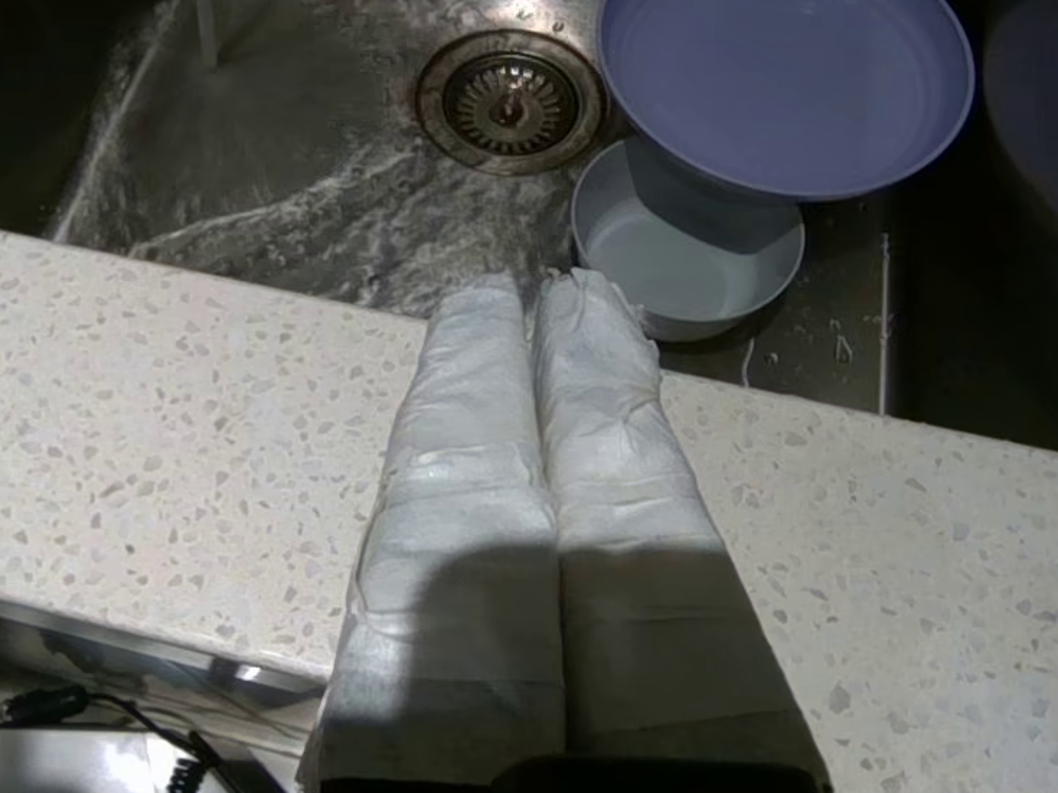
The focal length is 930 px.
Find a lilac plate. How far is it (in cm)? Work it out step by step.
Position in the image: (784, 42)
Opposite edges: (600, 30), (974, 87)
Size in the image = sqrt((974 - 600)^2 + (87 - 30)^2) = 378 px
Physical size: about 19.1 cm
Distance = focal length * physical size / size in the image = 930 * 19.1 / 378 = 47.0 cm
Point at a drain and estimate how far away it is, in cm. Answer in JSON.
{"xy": [509, 97], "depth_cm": 56.8}
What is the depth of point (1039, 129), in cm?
40.3
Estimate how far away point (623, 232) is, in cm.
51.2
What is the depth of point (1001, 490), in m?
0.227
